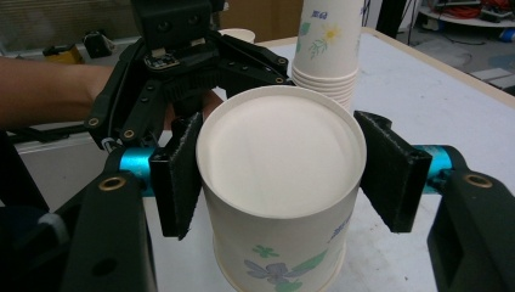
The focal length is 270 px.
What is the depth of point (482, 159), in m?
0.301
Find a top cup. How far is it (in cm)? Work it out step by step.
Pixel: (329, 29)
Edge pixels: (299, 35), (358, 40)
Span in pixels = √((358 - 299)² + (40 - 35)²) = 59 px
True span ≈ 5.7 cm
Depth = focal length · true span / span in pixels = 270 · 5.7 / 59 = 26.1 cm
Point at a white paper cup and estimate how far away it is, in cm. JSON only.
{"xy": [281, 149], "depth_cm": 8.7}
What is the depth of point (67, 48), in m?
2.027
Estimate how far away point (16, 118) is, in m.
0.282
